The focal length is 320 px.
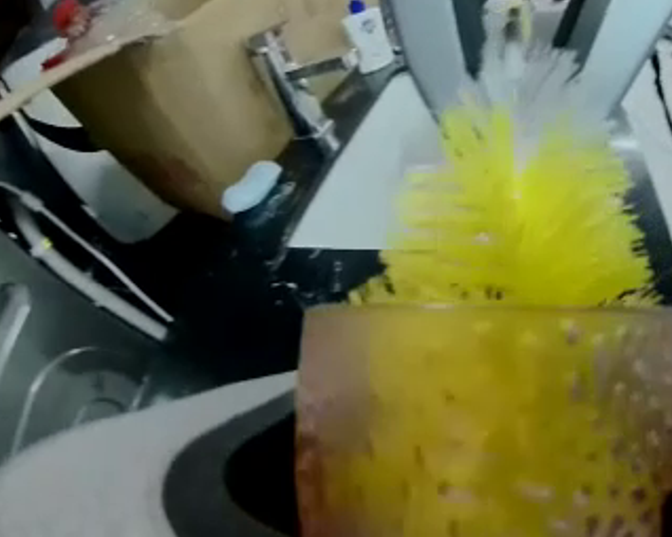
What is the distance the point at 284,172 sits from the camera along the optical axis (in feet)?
1.548

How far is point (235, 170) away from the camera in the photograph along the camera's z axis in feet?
1.751

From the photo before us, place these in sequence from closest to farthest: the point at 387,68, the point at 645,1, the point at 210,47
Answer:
the point at 645,1 → the point at 210,47 → the point at 387,68

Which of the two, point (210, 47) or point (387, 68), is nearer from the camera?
point (210, 47)

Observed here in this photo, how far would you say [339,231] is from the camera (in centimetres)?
35.5

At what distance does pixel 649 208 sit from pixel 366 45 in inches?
22.26

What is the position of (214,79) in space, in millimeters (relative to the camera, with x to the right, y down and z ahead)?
(-179, -236, 406)

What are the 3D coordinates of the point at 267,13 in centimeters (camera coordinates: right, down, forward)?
(-13.3, -35.5, 40.8)

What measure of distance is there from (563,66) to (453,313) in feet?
0.224

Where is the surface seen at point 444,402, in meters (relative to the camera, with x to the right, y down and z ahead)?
(0.018, 0.025, 0.056)

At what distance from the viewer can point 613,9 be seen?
42mm

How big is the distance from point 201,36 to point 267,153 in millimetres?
193

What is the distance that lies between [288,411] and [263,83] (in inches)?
19.10

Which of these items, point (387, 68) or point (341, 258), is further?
point (387, 68)

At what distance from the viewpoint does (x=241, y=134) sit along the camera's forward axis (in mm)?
475

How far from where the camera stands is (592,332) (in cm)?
4.7

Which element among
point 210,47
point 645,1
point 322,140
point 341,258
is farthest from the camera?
point 322,140

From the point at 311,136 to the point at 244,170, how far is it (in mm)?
124

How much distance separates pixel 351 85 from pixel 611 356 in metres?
0.633

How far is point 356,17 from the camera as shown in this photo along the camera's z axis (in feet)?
1.638

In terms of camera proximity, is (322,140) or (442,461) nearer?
(442,461)

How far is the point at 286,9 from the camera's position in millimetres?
425

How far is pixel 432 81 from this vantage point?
75mm
